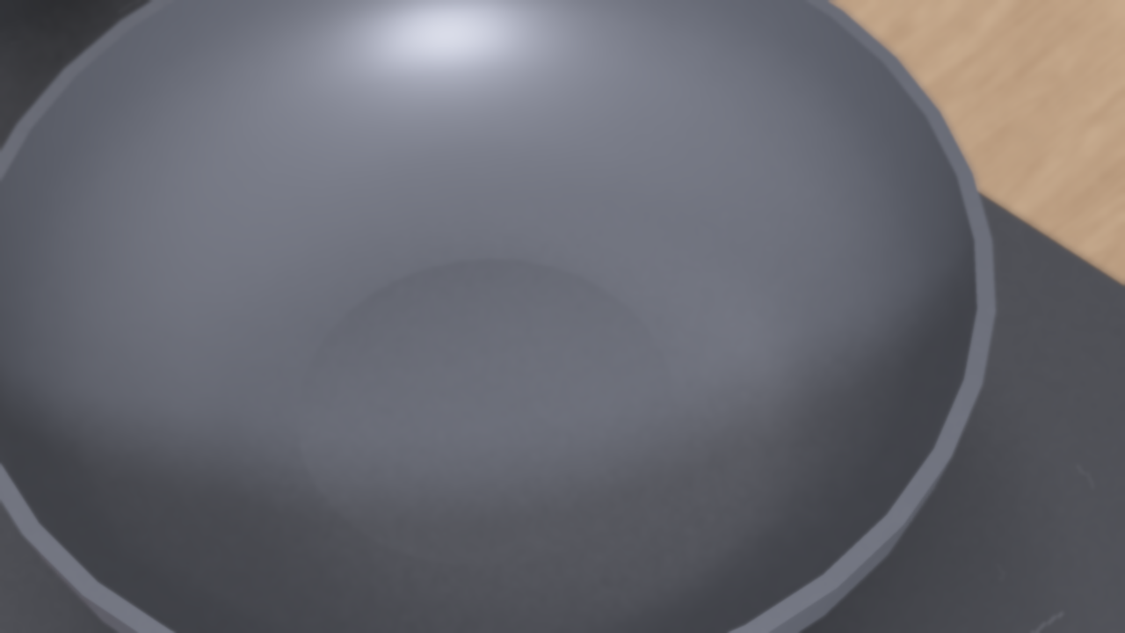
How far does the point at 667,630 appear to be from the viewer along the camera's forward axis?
348 millimetres

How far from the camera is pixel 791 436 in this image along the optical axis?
0.376 metres

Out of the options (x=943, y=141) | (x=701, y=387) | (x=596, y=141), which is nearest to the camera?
(x=943, y=141)

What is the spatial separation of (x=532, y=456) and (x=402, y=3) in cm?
9.8

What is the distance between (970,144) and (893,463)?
4.095ft

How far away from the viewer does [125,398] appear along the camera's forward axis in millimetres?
378

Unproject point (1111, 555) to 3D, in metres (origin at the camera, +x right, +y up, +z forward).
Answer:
(0.098, -0.042, 0.371)

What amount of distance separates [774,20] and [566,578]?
11.5 cm

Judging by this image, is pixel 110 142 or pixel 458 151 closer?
pixel 110 142

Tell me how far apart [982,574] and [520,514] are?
0.083 m

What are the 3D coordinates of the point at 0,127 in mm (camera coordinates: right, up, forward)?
(-119, 40, 442)

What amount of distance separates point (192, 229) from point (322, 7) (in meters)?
0.051

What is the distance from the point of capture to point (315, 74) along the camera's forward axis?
0.415 meters

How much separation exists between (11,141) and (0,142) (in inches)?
2.80

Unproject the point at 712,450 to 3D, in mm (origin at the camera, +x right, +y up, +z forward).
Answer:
(27, -24, 381)

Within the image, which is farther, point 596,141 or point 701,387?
point 596,141

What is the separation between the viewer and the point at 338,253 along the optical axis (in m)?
0.412

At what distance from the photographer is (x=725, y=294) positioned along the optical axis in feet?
1.315

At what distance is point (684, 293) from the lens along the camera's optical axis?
403mm

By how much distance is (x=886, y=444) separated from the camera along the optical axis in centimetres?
35.7

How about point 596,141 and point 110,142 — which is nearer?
point 110,142

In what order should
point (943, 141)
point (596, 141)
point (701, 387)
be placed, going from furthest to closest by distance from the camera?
point (596, 141) → point (701, 387) → point (943, 141)

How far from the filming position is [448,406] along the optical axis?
1.277 feet
